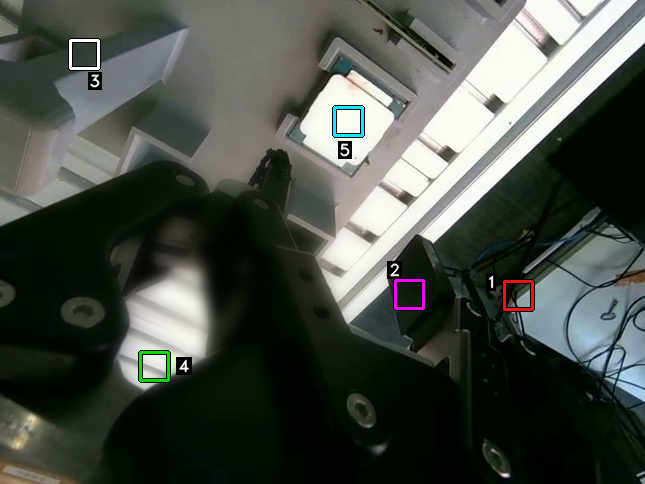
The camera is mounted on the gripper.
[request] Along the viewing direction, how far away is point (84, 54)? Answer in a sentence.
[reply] The z-distance from the camera to point (84, 54) is 5 inches.
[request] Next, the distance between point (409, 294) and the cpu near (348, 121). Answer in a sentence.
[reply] The 3D distance between point (409, 294) and the cpu near (348, 121) comes to 5 inches.
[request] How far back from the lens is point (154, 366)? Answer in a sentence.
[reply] From the lens, point (154, 366) is about 15 inches away.
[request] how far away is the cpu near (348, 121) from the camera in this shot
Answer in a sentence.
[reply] The cpu near (348, 121) lies at roughly 9 inches from the camera.
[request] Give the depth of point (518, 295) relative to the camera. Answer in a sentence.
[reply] From the lens, point (518, 295) is about 50 inches away.
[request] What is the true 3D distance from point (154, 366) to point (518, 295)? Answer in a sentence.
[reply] The distance separating point (154, 366) and point (518, 295) is roughly 47 inches.
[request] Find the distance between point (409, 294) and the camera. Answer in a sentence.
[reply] Relative to the camera, point (409, 294) sits at a depth of 6 inches.
